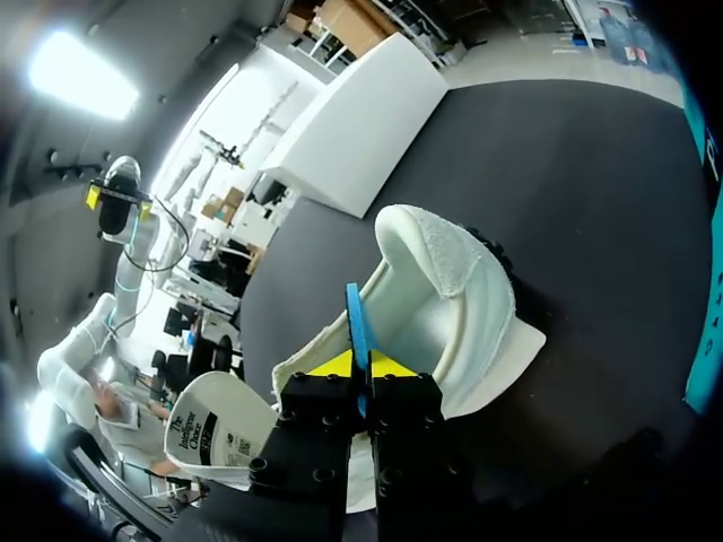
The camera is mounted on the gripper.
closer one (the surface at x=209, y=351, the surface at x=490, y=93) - The surface at x=490, y=93.
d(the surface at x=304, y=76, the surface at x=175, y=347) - 6.02 meters.
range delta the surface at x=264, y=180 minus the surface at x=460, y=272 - 1.67 meters.
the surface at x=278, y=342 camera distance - 0.37 meters.
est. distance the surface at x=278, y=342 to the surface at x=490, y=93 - 0.52 meters.
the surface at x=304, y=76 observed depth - 3.44 meters.
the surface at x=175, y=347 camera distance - 3.62 meters.
